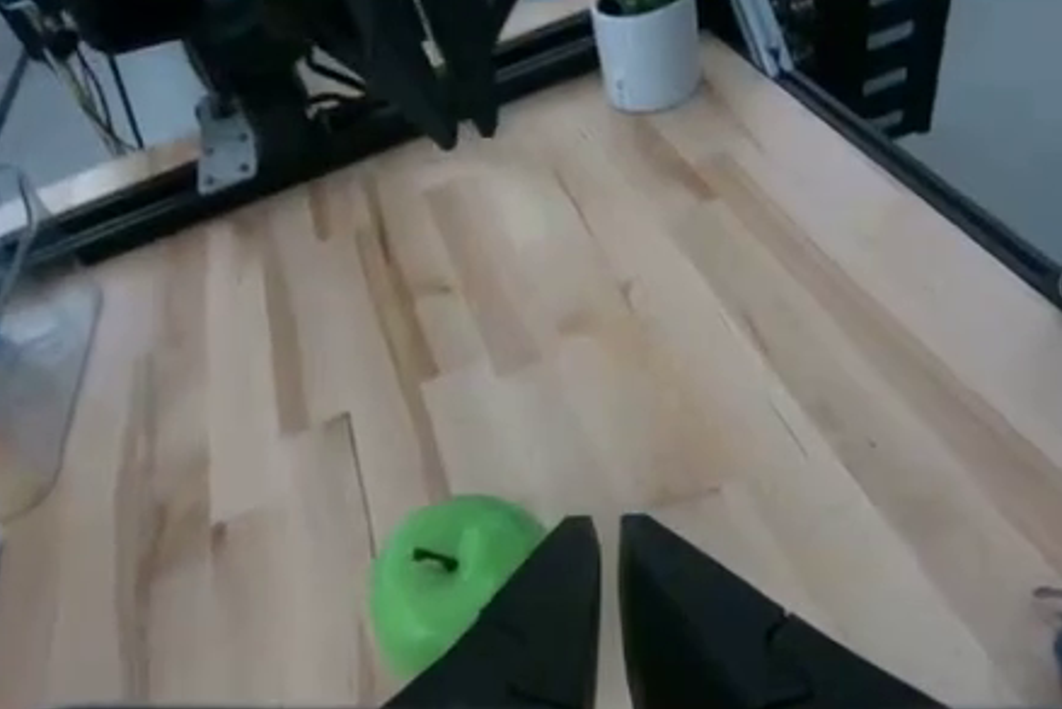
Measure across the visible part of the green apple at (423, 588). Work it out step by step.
Physical size ~ 7.2 cm
Opposite edges: (377, 644), (498, 499)
Size in pixels = sqrt((498 - 377)**2 + (644 - 499)**2) = 189 px
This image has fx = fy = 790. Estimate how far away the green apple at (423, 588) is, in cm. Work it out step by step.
Depth = focal length * physical size / size in pixels = 790 * 7.2 / 189 = 30.1 cm
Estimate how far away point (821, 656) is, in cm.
6.6
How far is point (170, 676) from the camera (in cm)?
37.0
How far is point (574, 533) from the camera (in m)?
0.099
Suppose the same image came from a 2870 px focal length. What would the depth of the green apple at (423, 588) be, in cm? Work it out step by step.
Depth = focal length * physical size / size in pixels = 2870 * 7.2 / 189 = 109.3 cm
